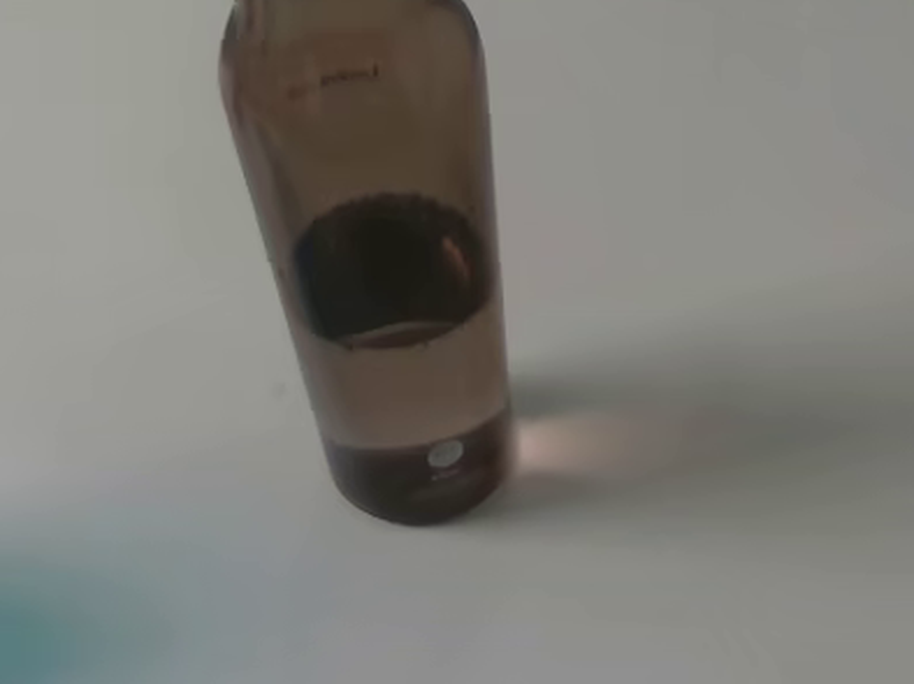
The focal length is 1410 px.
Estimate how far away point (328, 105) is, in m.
0.321
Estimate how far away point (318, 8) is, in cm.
30.5
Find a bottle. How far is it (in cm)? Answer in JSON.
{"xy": [365, 186], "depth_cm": 33.9}
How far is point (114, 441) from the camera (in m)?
0.475
